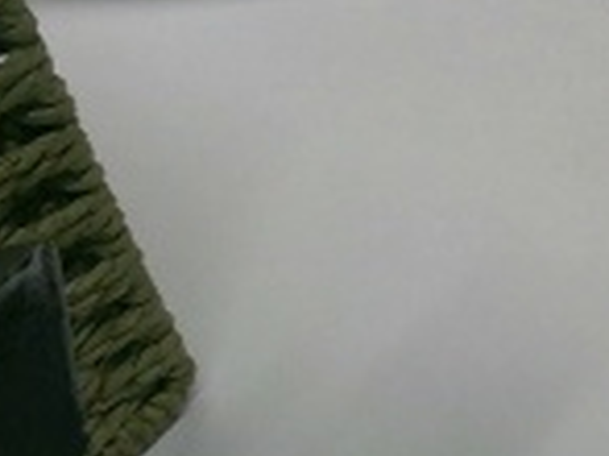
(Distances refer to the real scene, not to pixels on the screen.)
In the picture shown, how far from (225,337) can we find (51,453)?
10.3cm

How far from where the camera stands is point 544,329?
0.17 metres

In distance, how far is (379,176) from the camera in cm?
22.0

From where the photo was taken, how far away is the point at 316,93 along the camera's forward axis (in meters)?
0.25

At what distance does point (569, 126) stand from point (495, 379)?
3.25 inches

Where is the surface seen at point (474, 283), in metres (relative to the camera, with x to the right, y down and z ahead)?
(0.036, 0.012, 0.188)

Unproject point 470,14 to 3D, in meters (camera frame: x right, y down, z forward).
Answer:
(0.050, -0.063, 0.270)

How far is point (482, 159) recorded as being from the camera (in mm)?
218

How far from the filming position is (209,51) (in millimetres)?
278

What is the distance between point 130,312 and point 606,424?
0.281 ft

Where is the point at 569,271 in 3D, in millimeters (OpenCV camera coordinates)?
(56, 9, 185)

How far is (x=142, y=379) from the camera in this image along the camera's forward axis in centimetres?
16.1

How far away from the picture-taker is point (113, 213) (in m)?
0.14

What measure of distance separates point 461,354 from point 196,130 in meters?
0.11

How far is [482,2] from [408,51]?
0.107ft

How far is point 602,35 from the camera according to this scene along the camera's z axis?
9.86 inches

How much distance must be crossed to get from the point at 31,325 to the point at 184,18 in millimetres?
222

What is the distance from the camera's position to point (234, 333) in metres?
0.19
